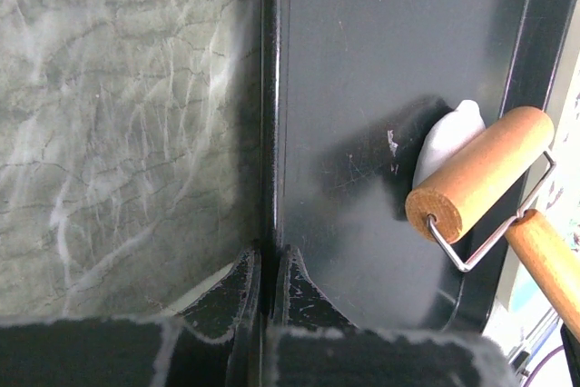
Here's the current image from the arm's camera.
(1) Which way would a fan aimed from the handle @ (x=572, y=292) at the brown wooden roller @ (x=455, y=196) push the air, right or left as seen by the camera?
Solution: Left.
(2) If a loop walks image rows from top to bottom, which of the handle or the brown wooden roller does it hit first?
Solution: The brown wooden roller.
(3) Were the handle exchanged with an item placed at the very middle of the picture, in which direction, left or right, would the item be carried?
Solution: Right.
(4) With x increasing rightward, is the step dx from the brown wooden roller to the image centre positive?
Solution: No.
